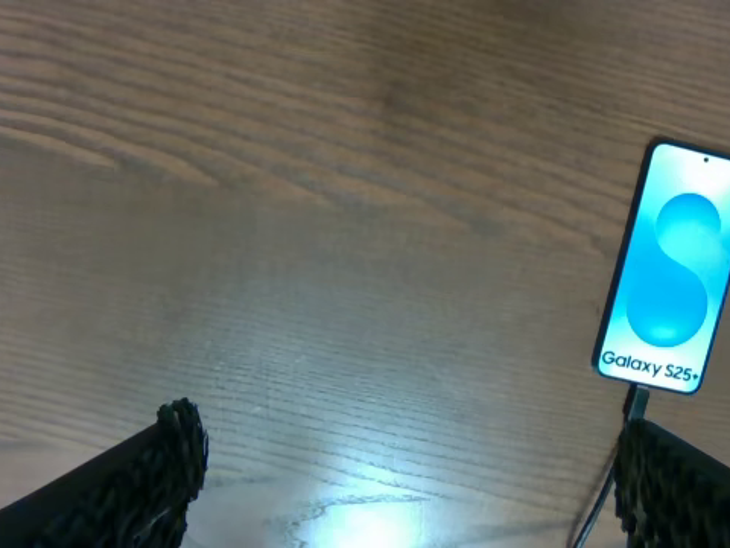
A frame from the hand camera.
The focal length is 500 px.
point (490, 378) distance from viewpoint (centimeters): 32.1
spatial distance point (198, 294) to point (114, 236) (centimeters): 6.1
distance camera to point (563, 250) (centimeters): 31.2
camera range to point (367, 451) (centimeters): 32.8
